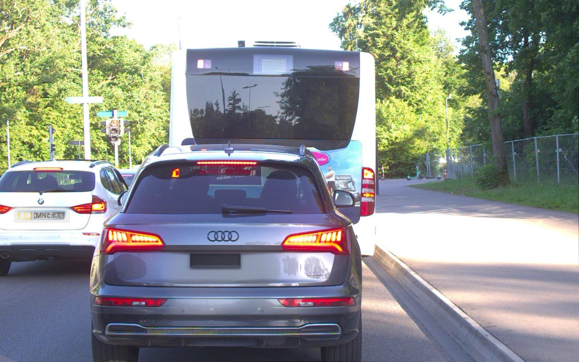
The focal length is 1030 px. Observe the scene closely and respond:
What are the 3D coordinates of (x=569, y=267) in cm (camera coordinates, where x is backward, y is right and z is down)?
(-1261, 344, 110)

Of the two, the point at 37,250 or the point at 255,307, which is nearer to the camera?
the point at 255,307

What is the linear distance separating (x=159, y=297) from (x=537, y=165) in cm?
4519

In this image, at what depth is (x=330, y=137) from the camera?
12.4m

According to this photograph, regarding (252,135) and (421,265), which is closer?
(252,135)

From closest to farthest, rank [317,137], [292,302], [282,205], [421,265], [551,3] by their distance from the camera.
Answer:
[292,302]
[282,205]
[317,137]
[421,265]
[551,3]

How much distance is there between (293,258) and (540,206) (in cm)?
2176

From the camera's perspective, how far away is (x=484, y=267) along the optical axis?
513 inches

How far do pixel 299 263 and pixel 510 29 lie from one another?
44.0 m

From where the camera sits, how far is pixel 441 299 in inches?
411

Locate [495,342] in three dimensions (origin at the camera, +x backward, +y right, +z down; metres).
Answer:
(-7.86, 1.58, 1.24)

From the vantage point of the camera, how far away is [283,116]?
12310 mm

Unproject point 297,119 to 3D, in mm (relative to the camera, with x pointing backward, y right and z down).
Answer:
(-12354, 115, -685)

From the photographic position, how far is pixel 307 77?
40.5 ft

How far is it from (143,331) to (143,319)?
0.25 feet

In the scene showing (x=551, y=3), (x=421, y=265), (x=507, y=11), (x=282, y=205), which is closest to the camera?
(x=282, y=205)

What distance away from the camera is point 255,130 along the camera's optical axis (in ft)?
40.5

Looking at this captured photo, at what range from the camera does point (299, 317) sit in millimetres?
6524

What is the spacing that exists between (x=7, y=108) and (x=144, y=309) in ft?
211

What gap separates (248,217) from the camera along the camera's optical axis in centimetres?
661

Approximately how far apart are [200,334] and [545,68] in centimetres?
4868

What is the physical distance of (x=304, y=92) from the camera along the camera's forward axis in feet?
40.5

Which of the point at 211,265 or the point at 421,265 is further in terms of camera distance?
the point at 421,265
